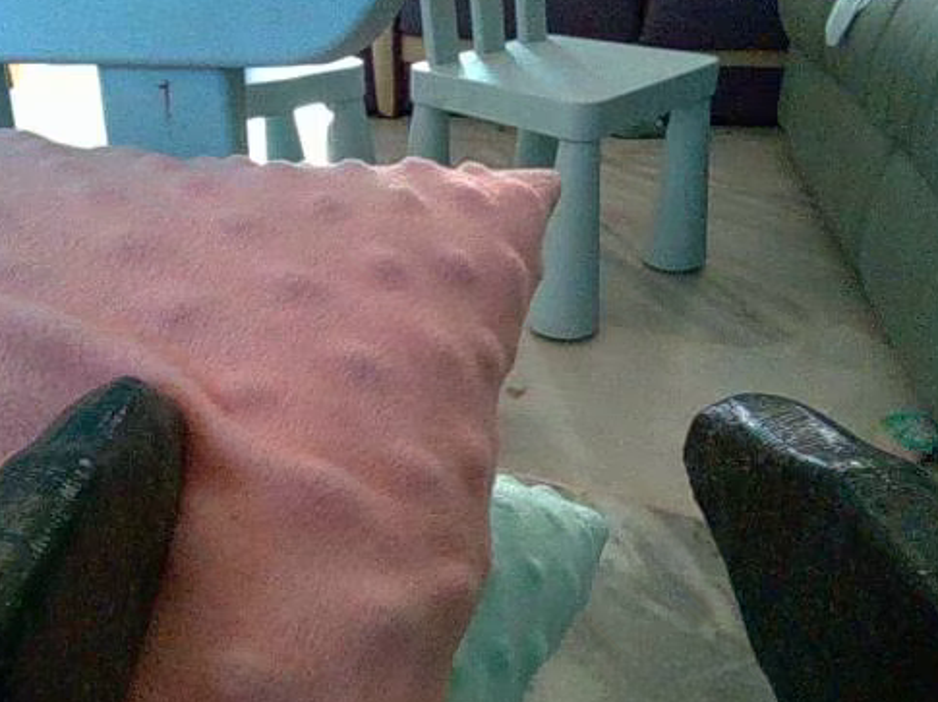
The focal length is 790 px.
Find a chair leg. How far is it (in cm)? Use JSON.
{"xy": [565, 300], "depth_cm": 97.7}
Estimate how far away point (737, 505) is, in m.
0.091
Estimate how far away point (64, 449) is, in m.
0.076
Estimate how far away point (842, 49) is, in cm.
95.0
